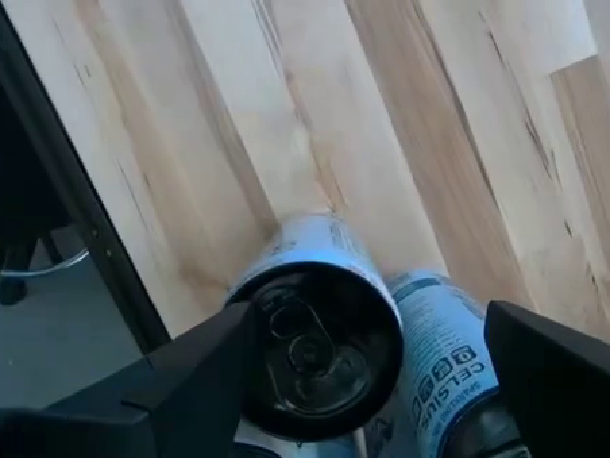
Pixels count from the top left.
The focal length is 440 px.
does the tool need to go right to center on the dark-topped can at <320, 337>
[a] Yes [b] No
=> b
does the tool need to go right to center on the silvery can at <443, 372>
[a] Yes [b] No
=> a
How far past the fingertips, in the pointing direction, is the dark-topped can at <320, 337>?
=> 10 millimetres
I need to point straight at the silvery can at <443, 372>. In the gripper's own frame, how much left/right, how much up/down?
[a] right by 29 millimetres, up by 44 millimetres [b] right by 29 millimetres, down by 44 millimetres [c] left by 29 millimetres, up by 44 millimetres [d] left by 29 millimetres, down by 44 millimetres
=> b
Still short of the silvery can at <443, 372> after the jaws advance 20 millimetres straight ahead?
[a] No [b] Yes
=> b
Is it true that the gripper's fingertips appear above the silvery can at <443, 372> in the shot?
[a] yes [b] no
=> a
